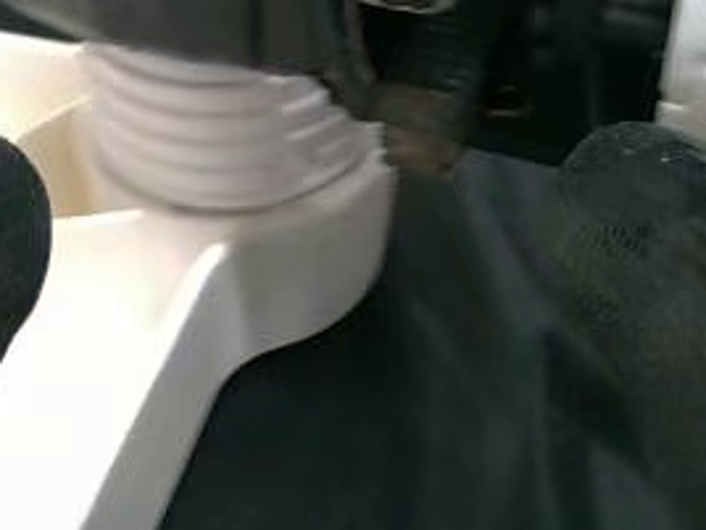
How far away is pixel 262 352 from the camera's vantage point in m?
0.194

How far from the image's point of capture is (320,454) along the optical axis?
0.185 m

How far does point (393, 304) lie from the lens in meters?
0.204

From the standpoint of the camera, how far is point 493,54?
117 mm

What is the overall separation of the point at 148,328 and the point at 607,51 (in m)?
0.088

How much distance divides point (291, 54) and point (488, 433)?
0.090 metres

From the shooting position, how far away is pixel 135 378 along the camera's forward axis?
0.161 meters

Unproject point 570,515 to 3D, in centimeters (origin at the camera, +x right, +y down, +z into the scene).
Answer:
(3.3, 3.8, 17.9)

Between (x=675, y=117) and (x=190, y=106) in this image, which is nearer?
(x=675, y=117)

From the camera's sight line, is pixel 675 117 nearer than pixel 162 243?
Yes

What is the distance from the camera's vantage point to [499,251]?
213 millimetres

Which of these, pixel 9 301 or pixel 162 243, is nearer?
pixel 9 301

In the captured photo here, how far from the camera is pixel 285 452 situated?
185 mm

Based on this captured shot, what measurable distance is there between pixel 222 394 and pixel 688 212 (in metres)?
0.123

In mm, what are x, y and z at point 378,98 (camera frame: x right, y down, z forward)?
(3, -18, 119)

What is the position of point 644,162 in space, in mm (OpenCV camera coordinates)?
(23, -8, 89)

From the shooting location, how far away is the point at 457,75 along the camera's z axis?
0.373ft

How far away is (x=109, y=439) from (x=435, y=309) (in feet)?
0.233

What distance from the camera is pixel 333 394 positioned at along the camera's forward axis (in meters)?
0.192

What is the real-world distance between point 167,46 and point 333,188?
0.058 meters

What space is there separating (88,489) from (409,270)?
3.17 inches
